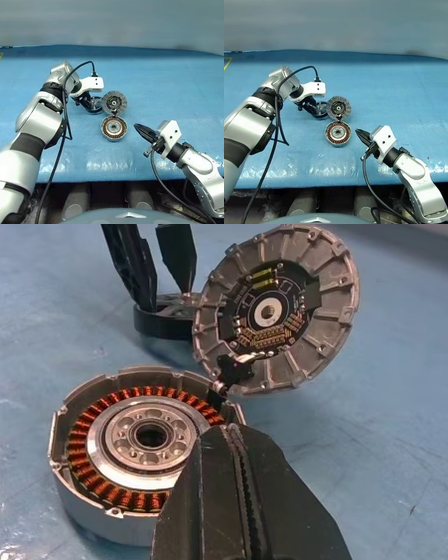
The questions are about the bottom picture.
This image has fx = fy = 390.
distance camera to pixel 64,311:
30.9 cm.
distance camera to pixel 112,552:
17.3 cm.
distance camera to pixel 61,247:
39.7 cm.
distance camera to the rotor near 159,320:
26.0 cm.
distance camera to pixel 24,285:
33.2 cm.
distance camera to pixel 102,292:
33.7 cm.
